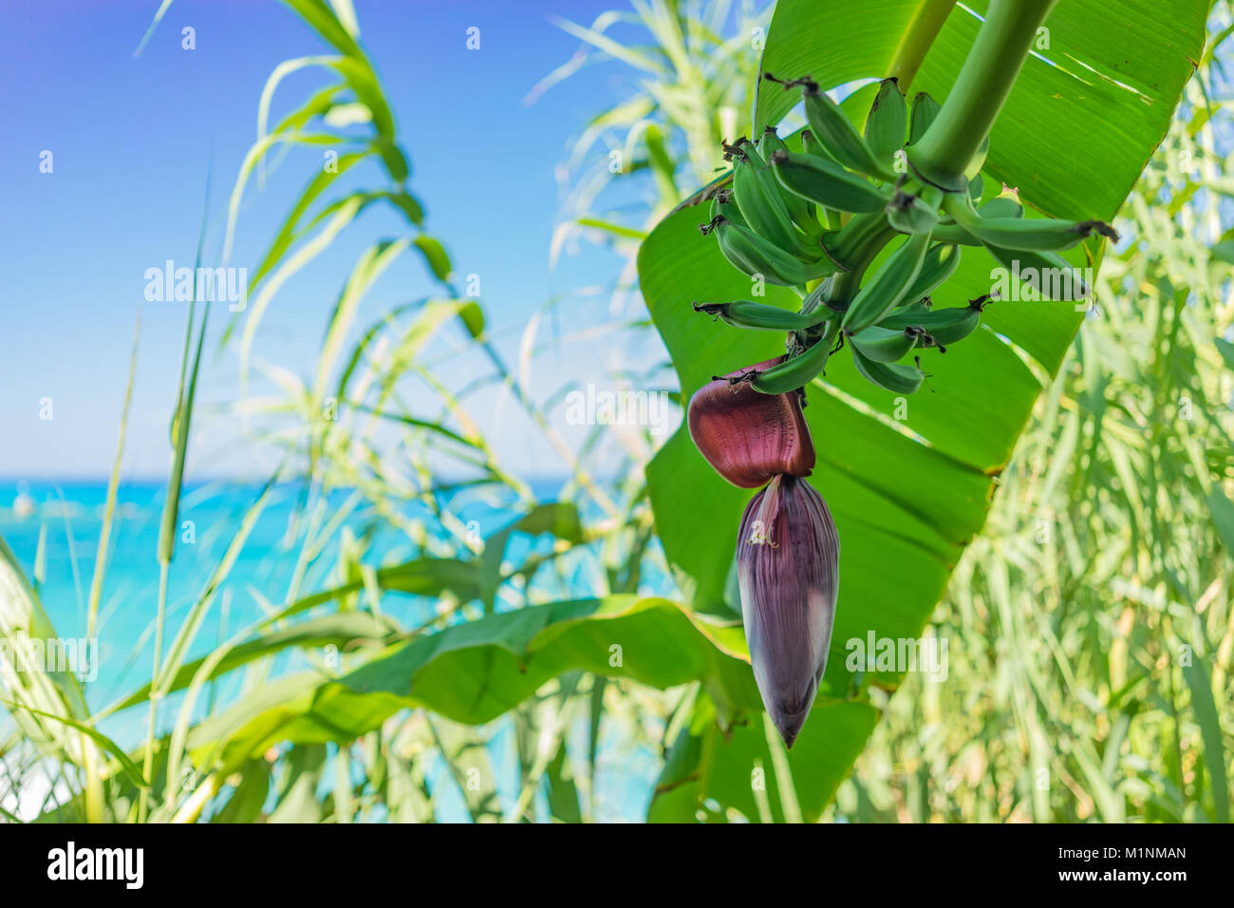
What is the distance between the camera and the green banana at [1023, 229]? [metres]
0.510 metres.
